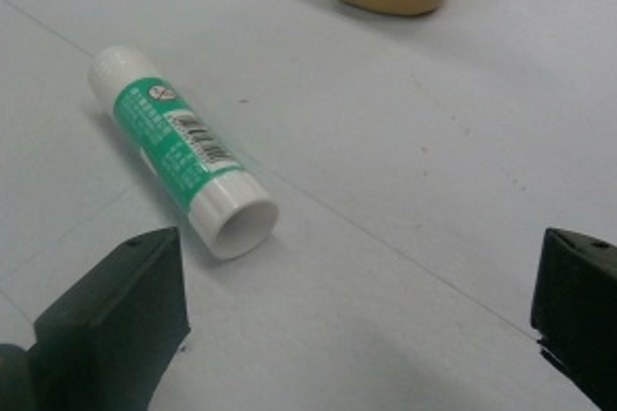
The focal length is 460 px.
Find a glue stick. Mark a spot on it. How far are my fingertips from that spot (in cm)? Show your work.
Where the fingertips would meet: at (353, 263), depth ≈ 11.2 cm
Glue stick: at (221, 198), depth ≈ 13.6 cm
Ahead = object depth − fingertip depth = 13.6 − 11.2 = 2.4 cm
Right of the fingertips ≈ -3.8 cm
Down from the fingertips ≈ -1.8 cm
Straight-line distance = √(ahead² + right² + down²) = √(2.4² + (-3.8)² + (-1.8)²) = 4.8 cm
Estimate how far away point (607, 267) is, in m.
0.077
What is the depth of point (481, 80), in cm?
21.4
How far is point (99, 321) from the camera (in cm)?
6.4
